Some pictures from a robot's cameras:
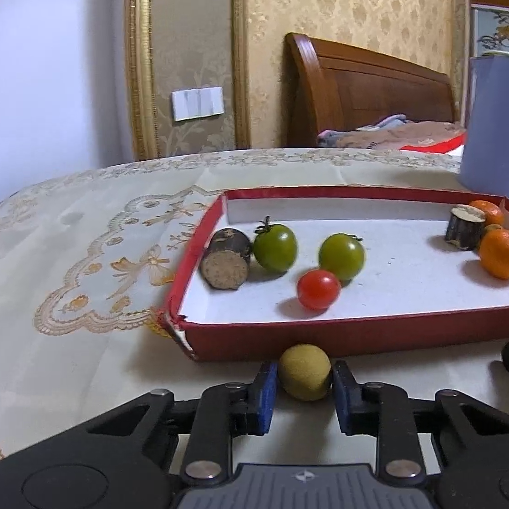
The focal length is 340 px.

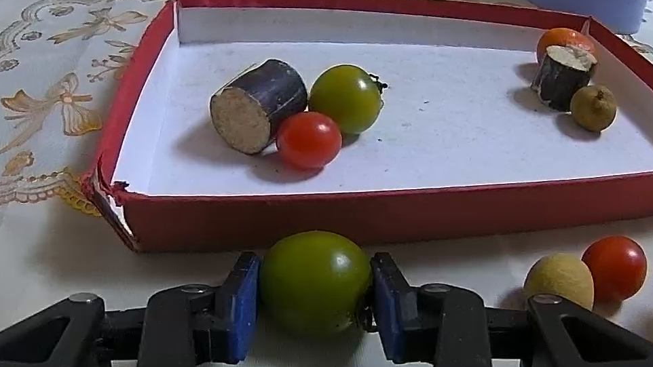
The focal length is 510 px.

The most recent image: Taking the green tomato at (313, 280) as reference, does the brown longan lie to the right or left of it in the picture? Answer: right
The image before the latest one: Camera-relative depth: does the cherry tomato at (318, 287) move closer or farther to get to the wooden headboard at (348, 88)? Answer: farther
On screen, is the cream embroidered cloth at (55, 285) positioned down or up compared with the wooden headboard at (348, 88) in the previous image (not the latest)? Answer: down
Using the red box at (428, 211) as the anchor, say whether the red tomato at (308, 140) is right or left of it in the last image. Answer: left
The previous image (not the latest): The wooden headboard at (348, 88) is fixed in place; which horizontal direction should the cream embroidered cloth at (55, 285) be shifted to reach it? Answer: right
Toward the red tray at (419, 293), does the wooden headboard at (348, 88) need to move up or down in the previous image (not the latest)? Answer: down
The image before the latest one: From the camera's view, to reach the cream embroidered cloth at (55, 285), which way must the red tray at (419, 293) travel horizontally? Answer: left
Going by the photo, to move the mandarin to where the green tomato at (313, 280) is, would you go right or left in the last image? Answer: left
